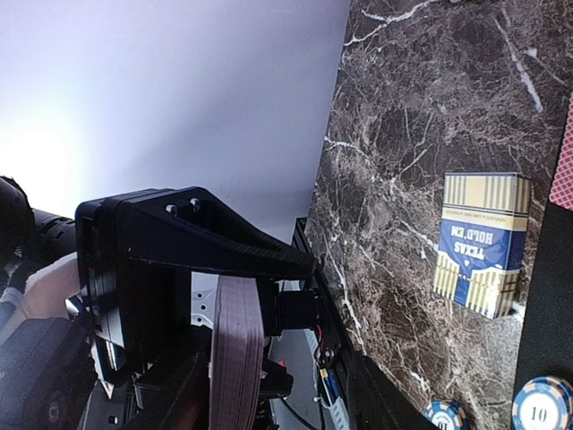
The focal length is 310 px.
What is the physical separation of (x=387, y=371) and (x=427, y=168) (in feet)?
0.69

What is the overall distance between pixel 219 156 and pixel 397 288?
384 millimetres

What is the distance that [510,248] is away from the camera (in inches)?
5.73

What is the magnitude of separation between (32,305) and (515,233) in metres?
0.24

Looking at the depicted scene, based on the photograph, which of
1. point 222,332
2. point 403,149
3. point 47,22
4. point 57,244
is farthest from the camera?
point 47,22

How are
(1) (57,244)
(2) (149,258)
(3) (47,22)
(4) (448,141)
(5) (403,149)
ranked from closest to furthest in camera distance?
(2) (149,258) < (1) (57,244) < (4) (448,141) < (5) (403,149) < (3) (47,22)

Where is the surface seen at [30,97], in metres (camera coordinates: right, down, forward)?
(-0.458, -0.219, 0.410)

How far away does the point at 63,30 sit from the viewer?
1.215 ft

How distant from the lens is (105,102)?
452mm

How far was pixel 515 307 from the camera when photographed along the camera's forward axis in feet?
0.49

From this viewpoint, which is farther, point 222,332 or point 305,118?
point 305,118

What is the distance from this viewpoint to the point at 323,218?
499 millimetres

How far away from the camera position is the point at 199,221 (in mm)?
148

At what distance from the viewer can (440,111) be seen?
23.2cm

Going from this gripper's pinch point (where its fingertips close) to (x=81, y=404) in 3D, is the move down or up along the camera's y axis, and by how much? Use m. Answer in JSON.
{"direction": "down", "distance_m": 0.017}

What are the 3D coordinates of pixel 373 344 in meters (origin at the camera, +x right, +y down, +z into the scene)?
(0.108, 0.146, 0.317)

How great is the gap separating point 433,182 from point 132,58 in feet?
1.58

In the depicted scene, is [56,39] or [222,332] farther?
[56,39]

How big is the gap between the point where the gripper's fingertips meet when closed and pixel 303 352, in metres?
0.49

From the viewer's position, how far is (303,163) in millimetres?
574

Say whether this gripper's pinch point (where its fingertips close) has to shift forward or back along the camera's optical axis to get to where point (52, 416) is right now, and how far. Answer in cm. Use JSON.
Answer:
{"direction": "back", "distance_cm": 3.2}

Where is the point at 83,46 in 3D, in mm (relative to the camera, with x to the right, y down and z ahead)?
(-332, -288, 395)

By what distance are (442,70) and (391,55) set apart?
3.82 inches

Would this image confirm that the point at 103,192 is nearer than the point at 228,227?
No

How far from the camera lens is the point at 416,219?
265 millimetres

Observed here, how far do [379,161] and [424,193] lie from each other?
3.64 inches

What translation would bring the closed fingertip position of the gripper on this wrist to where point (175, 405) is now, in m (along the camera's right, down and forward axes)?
(-0.026, -0.005, -0.031)
